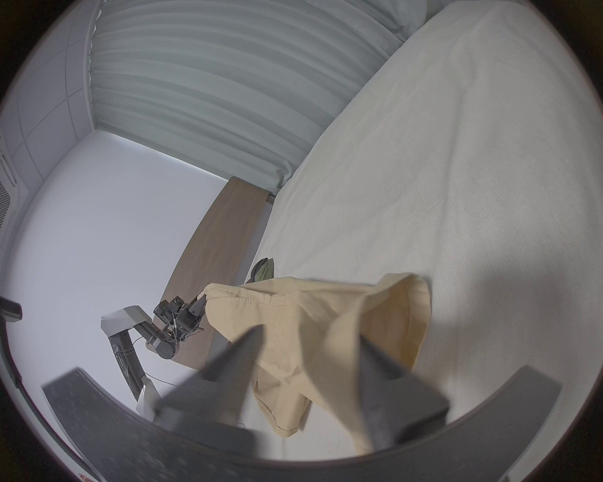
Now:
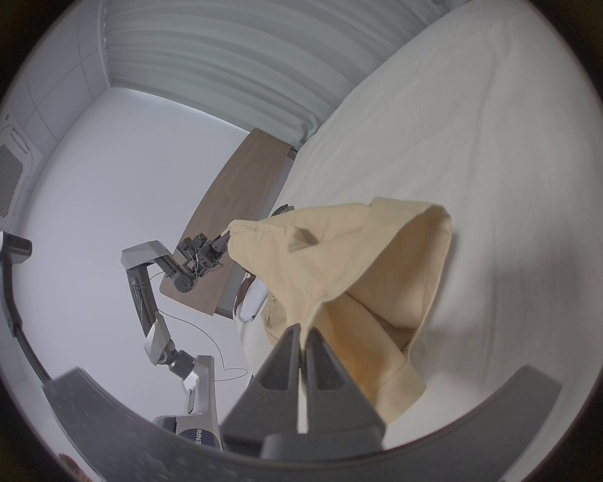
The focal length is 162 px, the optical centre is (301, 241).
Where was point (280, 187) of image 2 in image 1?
[260, 236]
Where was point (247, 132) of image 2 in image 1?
[225, 180]
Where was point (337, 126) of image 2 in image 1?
[309, 174]
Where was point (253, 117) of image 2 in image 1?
[230, 166]
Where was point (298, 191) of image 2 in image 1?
[276, 243]
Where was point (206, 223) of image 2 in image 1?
[188, 275]
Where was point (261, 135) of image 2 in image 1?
[238, 183]
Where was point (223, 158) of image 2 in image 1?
[203, 208]
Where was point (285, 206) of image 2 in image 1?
[265, 260]
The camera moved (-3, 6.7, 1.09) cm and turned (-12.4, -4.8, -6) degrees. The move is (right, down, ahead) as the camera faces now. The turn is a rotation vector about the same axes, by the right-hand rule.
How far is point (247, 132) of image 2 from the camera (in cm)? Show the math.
Match in image 1: (225, 180)
Lens distortion: too large to triangulate
Estimated depth ≈ 130.8 cm
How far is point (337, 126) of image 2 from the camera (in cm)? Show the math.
Match in image 1: (309, 174)
Lens distortion: too large to triangulate
Estimated depth ≈ 65.8 cm
